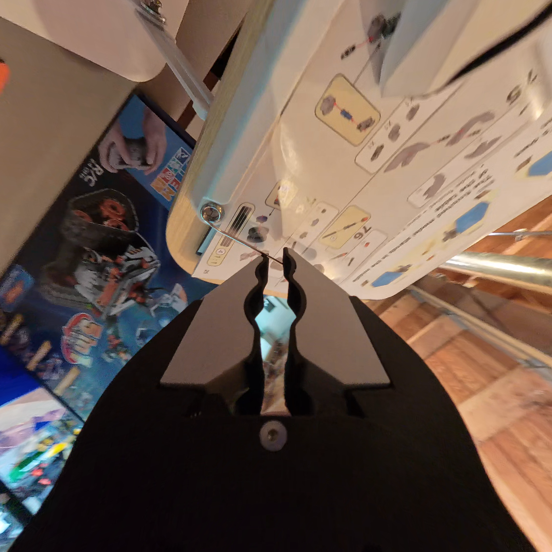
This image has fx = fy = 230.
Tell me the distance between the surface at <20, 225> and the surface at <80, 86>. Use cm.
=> About 14.8 centimetres.
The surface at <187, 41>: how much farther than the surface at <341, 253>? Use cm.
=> About 4.2 centimetres.
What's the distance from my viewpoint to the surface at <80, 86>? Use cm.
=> About 18.6 centimetres.
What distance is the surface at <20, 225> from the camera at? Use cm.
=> About 23.1 centimetres.
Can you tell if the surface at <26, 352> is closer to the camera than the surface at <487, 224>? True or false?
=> False.
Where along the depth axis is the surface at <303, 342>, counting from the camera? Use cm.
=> About 7.5 centimetres.
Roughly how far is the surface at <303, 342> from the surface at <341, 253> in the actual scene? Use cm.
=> About 12.0 centimetres.
